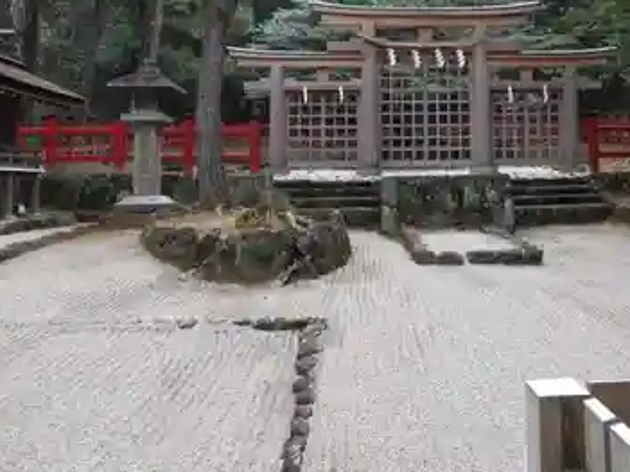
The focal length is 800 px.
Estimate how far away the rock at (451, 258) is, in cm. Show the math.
Opposite edges: (435, 258), (463, 258)
Real size ≈ 33.1 cm
Size in the image = 463 - 435 = 28 px
Depth = focal length × real size / size in the image = 800 × 33.1 / 28 = 945.7 cm
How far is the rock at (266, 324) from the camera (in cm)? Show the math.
Opposite edges: (253, 325), (276, 325)
Real size ≈ 18.5 cm
Size in the image = 276 - 253 = 23 px
Depth = focal length × real size / size in the image = 800 × 18.5 / 23 = 643.5 cm
